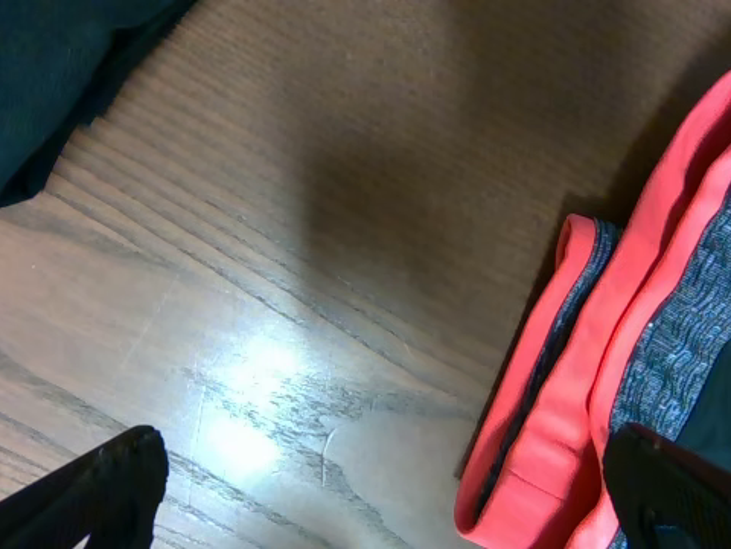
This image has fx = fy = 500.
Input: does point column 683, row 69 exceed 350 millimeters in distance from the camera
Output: nope
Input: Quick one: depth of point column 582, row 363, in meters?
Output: 0.173 meters
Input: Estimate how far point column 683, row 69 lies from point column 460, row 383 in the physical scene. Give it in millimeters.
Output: 150 millimeters
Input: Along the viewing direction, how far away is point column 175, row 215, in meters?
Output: 0.191 meters
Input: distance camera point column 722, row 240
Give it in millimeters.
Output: 160 millimeters
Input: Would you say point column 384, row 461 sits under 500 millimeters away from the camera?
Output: yep
